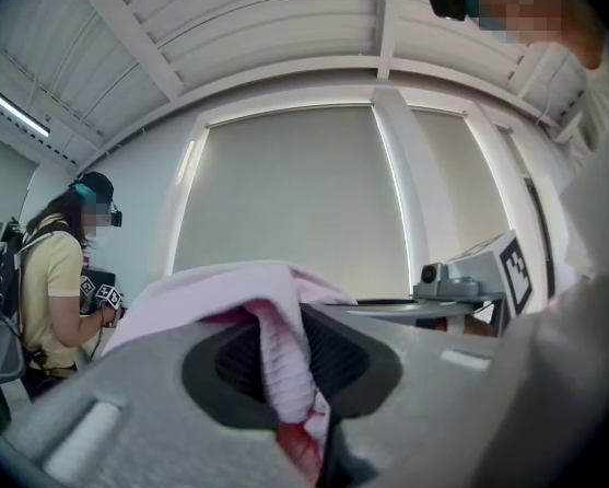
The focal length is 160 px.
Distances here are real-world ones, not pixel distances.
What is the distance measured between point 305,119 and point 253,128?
1.543 feet

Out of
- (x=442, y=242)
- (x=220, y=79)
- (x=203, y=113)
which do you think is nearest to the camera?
(x=442, y=242)

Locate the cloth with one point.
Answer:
[287, 371]

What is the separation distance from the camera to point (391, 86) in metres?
0.95

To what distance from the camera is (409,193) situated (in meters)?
0.86

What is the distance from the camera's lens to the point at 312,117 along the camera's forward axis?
116.4 centimetres

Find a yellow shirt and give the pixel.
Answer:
(53, 279)

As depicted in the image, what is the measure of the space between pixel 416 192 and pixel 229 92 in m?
1.88

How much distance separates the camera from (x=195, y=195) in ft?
3.66

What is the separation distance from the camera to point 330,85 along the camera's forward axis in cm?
100.0

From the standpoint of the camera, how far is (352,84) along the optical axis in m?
0.98

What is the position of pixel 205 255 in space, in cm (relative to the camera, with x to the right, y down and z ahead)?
(-66.3, 8.9, 100.0)

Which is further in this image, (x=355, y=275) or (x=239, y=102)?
(x=239, y=102)

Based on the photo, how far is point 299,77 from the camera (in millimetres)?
1067

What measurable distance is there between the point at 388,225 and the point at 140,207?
1915 millimetres

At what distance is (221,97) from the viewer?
1153 mm

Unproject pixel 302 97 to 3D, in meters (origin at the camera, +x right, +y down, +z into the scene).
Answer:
(0.005, -1.243, 1.104)

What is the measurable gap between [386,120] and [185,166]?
64.73 inches

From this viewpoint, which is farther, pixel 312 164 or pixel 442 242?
pixel 312 164
